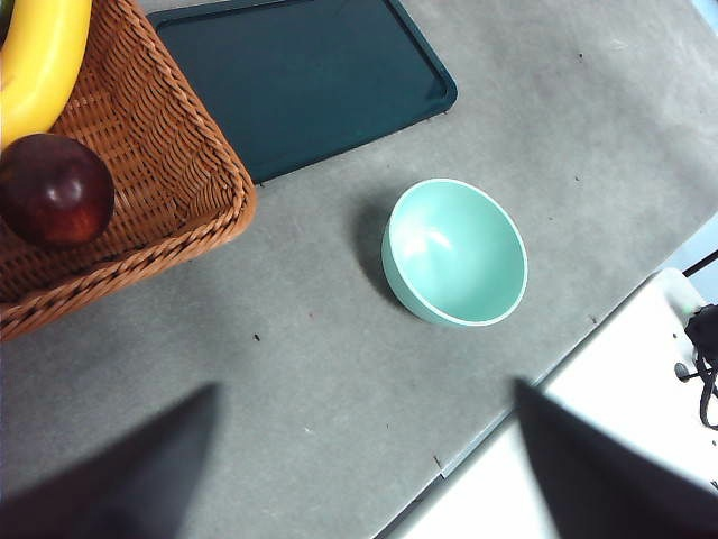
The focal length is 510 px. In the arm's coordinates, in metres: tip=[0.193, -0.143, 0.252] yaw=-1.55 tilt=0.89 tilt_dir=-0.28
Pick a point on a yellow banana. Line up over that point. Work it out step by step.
Yellow banana: pixel (43, 49)
Where the gripper would land: (244, 480)
Gap right in the image ≈ -0.153 m
Gap up in the image ≈ 0.228 m
Image right, in the arm's axes = (cos(yaw), sin(yaw)) = (cos(-1.55), sin(-1.55)) = (0.021, -1.000)
Image up, in the arm's axes = (-sin(yaw), cos(yaw)) = (1.000, 0.021)
Move = gap right × image right + gap up × image up = -0.153 × (0.021, -1.000) + 0.228 × (1.000, 0.021) = (0.225, 0.158) m
Target = tip + move = (0.193, -0.143) + (0.225, 0.158) = (0.418, 0.015) m
Distance to move = √(0.225² + 0.158²) = 0.275 m
Lined up to begin with (within 0.02 m)? 0.275 ≥ 0.02, so no
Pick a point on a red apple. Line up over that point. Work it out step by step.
Red apple: pixel (56, 184)
Where the gripper would land: (244, 480)
Gap right in the image ≈ -0.123 m
Gap up in the image ≈ 0.137 m
Image right, in the arm's axes = (cos(yaw), sin(yaw)) = (cos(-1.55), sin(-1.55)) = (0.021, -1.000)
Image up, in the arm's axes = (-sin(yaw), cos(yaw)) = (1.000, 0.021)
Move = gap right × image right + gap up × image up = -0.123 × (0.021, -1.000) + 0.137 × (1.000, 0.021) = (0.134, 0.126) m
Target = tip + move = (0.193, -0.143) + (0.134, 0.126) = (0.327, -0.017) m
Distance to move = √(0.134² + 0.126²) = 0.184 m
Lined up to begin with (within 0.02 m)? 0.184 ≥ 0.02, so no
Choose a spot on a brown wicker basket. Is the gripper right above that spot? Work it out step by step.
Brown wicker basket: pixel (185, 197)
Where the gripper would land: (244, 480)
Gap right in the image ≈ -0.062 m
Gap up in the image ≈ 0.177 m
Image right, in the arm's axes = (cos(yaw), sin(yaw)) = (cos(-1.55), sin(-1.55)) = (0.021, -1.000)
Image up, in the arm's axes = (-sin(yaw), cos(yaw)) = (1.000, 0.021)
Move = gap right × image right + gap up × image up = -0.062 × (0.021, -1.000) + 0.177 × (1.000, 0.021) = (0.176, 0.066) m
Target = tip + move = (0.193, -0.143) + (0.176, 0.066) = (0.369, -0.077) m
Distance to move = √(0.176² + 0.066²) = 0.188 m
Lined up (within 0.02 m)? 0.188 ≥ 0.02, so no
